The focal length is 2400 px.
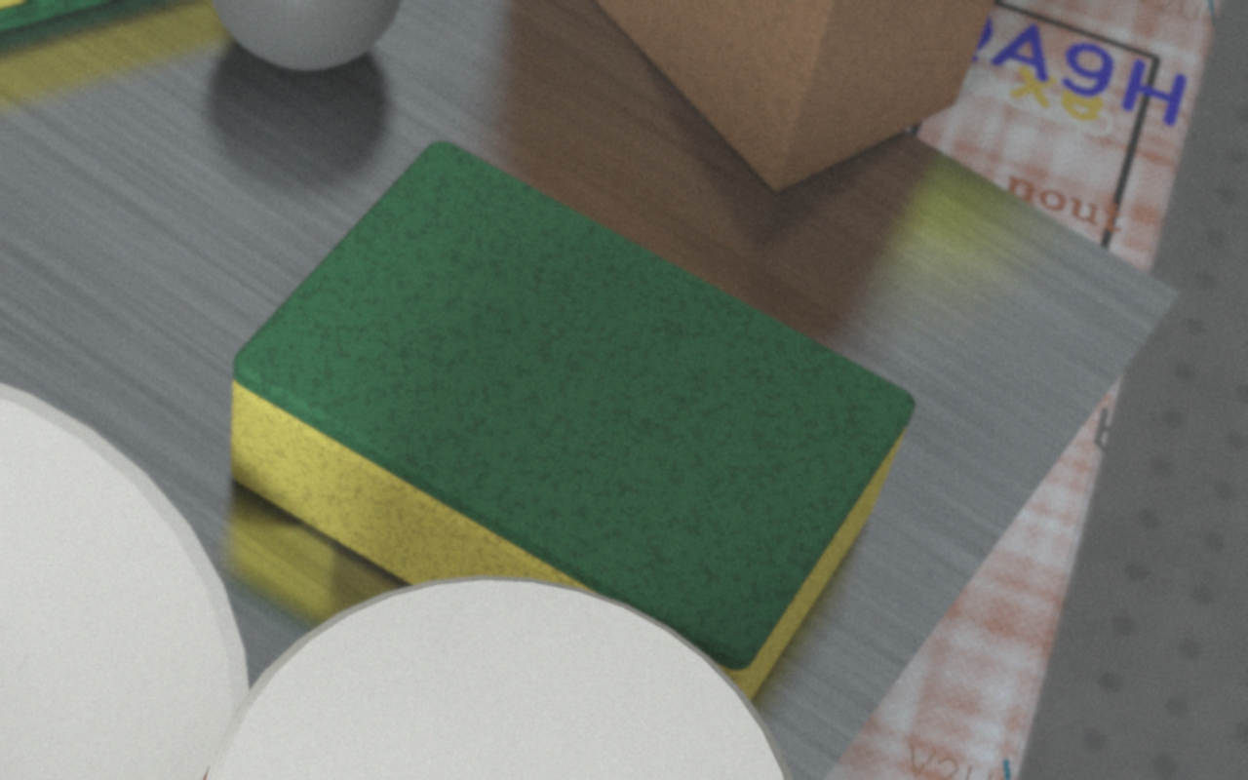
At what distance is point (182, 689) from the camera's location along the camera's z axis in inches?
16.15

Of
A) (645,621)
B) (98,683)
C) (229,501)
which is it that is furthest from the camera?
(229,501)

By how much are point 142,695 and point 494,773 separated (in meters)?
0.126

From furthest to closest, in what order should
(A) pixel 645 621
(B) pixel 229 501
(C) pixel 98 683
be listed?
(B) pixel 229 501 > (C) pixel 98 683 > (A) pixel 645 621

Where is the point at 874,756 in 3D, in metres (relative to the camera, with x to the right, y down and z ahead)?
(0.047, 0.068, 0.448)

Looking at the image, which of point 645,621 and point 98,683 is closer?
point 645,621

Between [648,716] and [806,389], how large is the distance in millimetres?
143

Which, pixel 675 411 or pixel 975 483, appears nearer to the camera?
pixel 675 411

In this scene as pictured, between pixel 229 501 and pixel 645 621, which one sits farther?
pixel 229 501

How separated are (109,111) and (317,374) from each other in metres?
0.112

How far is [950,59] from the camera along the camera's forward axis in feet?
1.752

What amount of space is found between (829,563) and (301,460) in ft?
0.329

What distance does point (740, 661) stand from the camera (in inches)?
16.29

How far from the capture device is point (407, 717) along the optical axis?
1.022 feet

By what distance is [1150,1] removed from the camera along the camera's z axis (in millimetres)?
585

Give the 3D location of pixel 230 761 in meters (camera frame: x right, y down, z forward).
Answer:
(-0.050, 0.047, 0.304)

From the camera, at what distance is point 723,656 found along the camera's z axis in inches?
16.31

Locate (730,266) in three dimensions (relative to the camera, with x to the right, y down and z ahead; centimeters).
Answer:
(2.3, -2.6, 51.4)

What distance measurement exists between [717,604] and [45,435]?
12.3cm

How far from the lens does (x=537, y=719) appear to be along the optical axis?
0.314 meters

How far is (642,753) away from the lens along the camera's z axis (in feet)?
1.028

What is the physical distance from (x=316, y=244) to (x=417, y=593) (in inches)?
7.52

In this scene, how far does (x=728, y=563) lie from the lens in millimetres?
424
